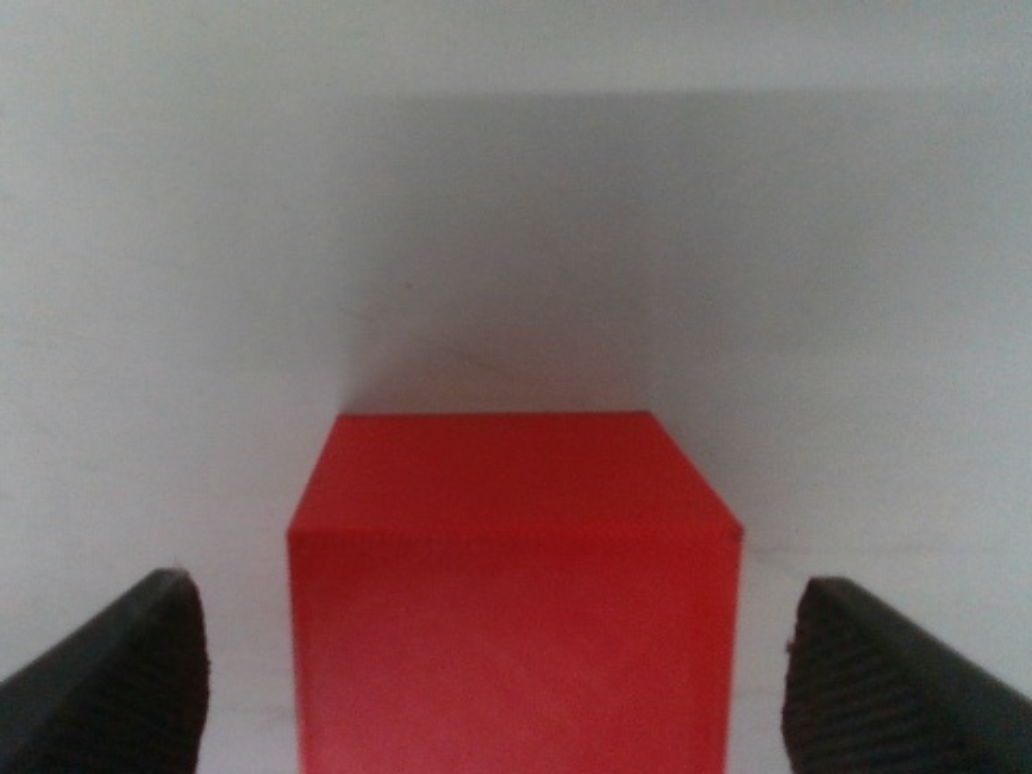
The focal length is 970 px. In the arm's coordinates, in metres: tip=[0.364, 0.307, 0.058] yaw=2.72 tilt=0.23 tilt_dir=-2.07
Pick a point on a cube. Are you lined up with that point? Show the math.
Cube: pixel (508, 585)
Going straight down, the gripper lands at: (488, 654)
Offset right in the image ~ 0.001 m
Offset up in the image ~ 0.014 m
Image right, in the arm's axes = (cos(yaw), sin(yaw)) = (cos(2.72), sin(2.72)) = (-0.912, 0.409)
Image up, in the arm's axes = (-sin(yaw), cos(yaw)) = (-0.409, -0.912)
Move = offset right * image right + offset up * image up = 0.001 * (-0.912, 0.409) + 0.014 * (-0.409, -0.912) = (-0.007, -0.012) m
New position = tip + move = (0.364, 0.307) + (-0.007, -0.012) = (0.357, 0.295) m
Distance to move = sqrt((-0.007)**2 + (-0.012)**2) = 0.014 m
Lined up (within 0.02 m)? 0.014 < 0.02, so yes
